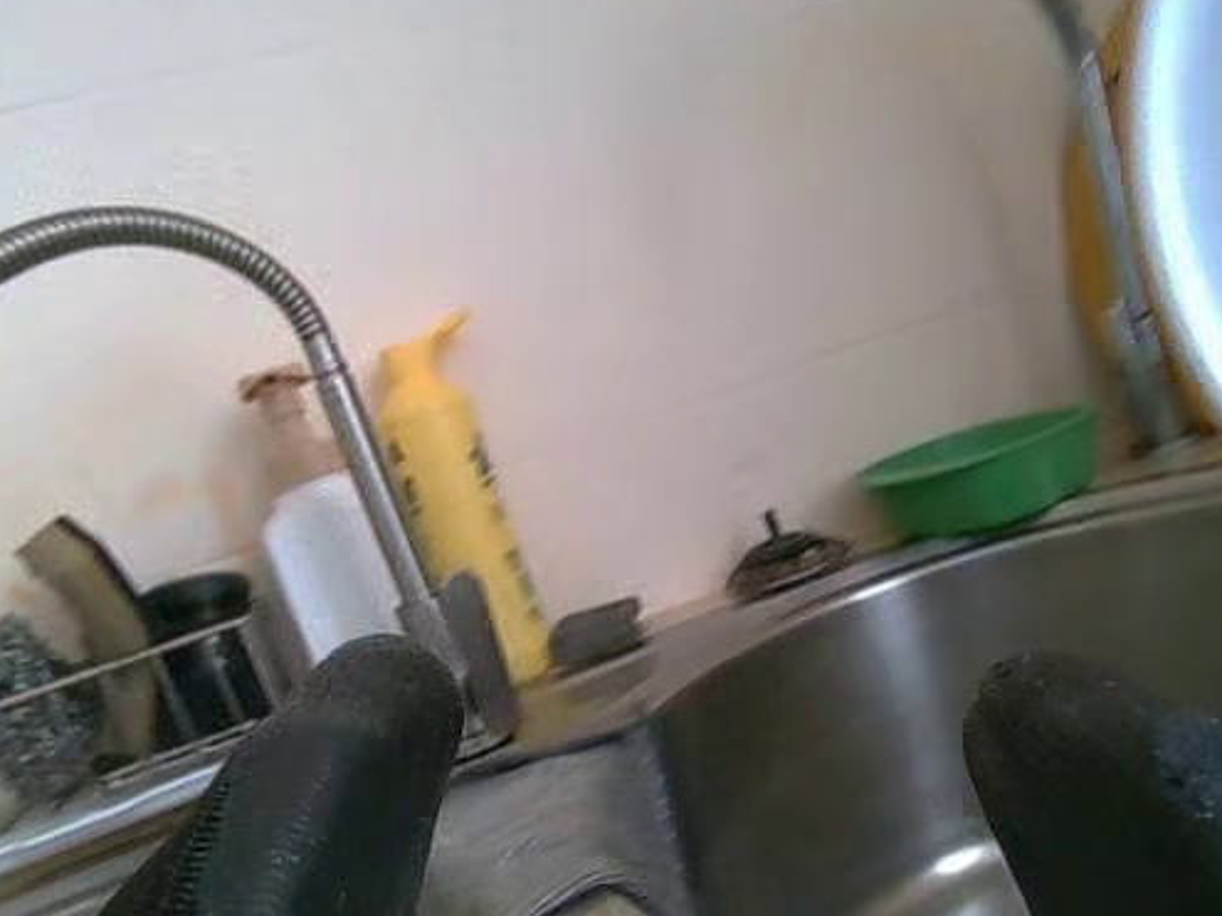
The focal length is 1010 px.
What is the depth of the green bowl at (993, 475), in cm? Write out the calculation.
Physical span ≈ 12.1 cm
Edges: (882, 503), (1095, 450)
Span in the image = √((1095 - 882)² + (503 - 450)²) = 219 px
Distance = focal length · physical span / span in the image = 1010 · 12.1 / 219 = 55.8 cm
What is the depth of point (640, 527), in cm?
59.9
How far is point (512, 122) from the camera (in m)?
0.56
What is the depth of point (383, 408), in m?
0.53
